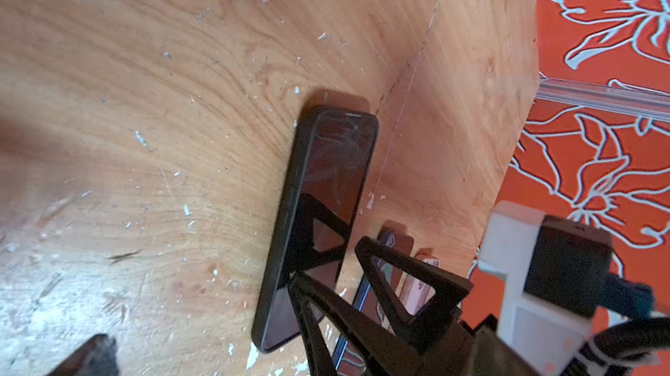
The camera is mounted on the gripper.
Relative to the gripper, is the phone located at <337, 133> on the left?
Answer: No
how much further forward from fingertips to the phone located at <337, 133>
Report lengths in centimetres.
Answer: 13.6
